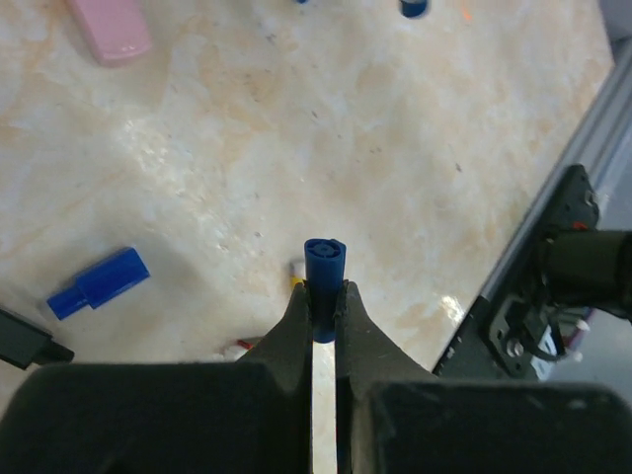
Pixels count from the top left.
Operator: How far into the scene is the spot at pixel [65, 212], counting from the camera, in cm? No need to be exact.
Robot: about 16 centimetres
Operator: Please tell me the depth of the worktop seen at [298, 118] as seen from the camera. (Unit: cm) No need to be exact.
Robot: about 21 centimetres
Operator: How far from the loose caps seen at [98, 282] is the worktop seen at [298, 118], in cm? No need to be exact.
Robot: about 12 centimetres
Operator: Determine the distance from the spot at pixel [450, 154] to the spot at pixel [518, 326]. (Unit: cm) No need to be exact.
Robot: about 15 centimetres
